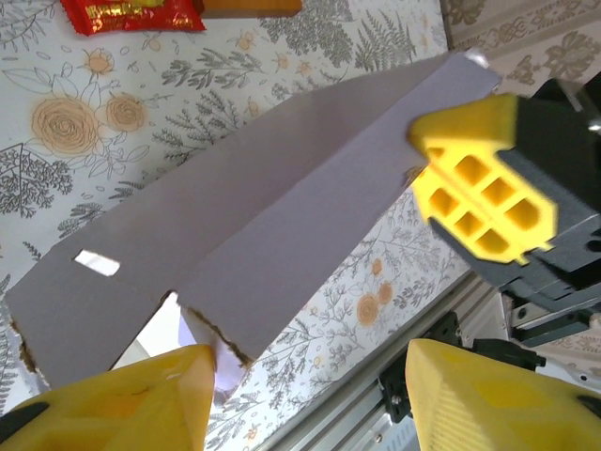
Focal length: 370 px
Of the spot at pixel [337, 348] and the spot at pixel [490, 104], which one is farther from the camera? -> The spot at pixel [337, 348].
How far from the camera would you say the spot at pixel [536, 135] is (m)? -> 0.124 m.
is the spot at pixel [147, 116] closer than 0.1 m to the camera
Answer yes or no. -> No.
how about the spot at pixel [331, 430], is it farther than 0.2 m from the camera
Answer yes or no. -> Yes.
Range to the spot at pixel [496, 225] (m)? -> 0.135 m.
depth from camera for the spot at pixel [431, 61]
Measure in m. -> 0.199 m.
